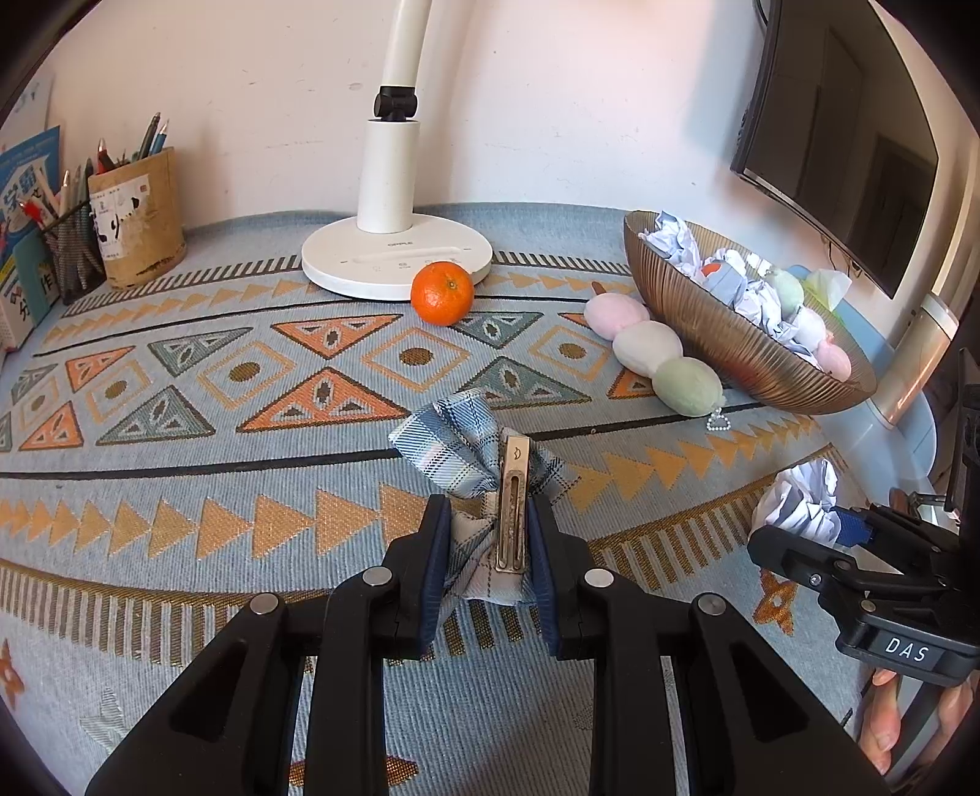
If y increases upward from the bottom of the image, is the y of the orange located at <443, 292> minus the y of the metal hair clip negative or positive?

Positive.

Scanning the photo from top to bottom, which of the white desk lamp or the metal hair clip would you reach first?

The white desk lamp.

